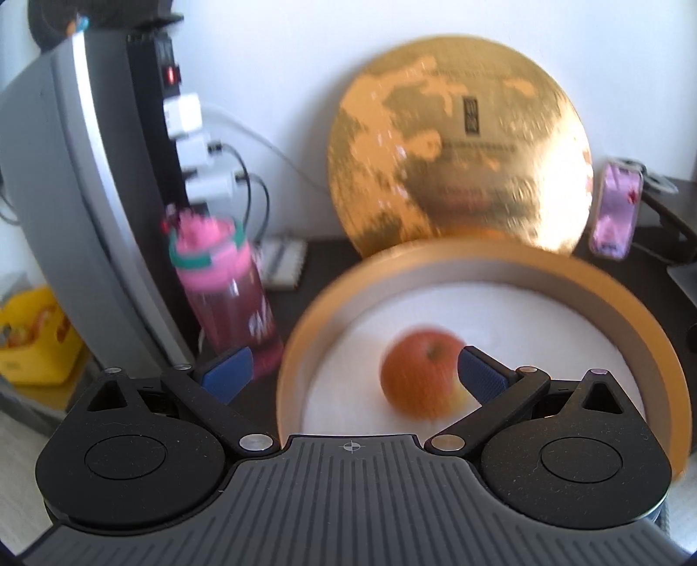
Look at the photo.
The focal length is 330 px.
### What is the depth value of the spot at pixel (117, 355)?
Roughly 39.7 centimetres.

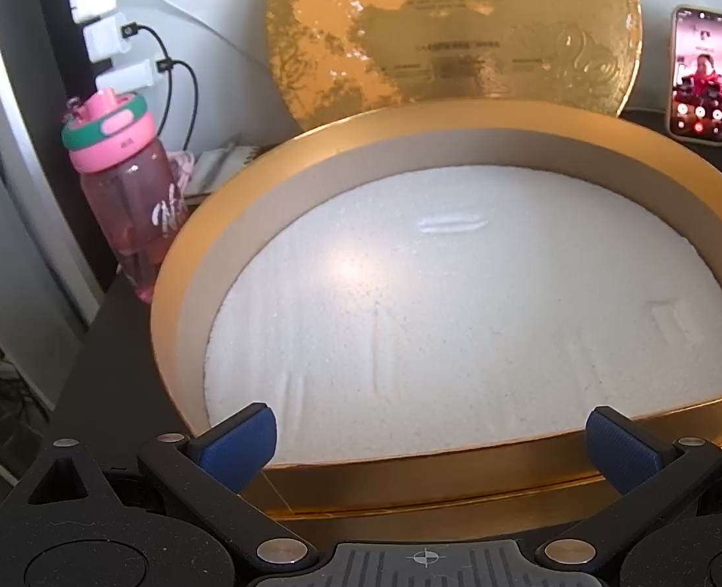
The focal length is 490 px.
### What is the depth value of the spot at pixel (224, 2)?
Roughly 47.5 centimetres.

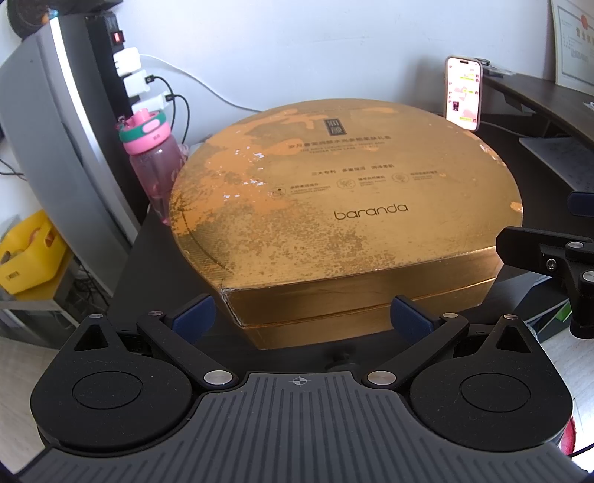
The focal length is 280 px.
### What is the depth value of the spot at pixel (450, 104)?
Roughly 48.0 centimetres.

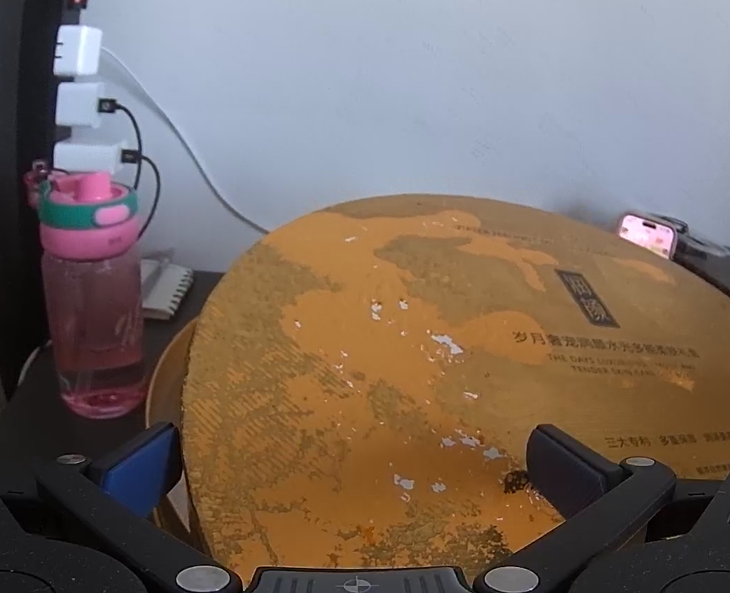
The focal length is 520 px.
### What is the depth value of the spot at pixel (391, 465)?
Roughly 13.6 centimetres.

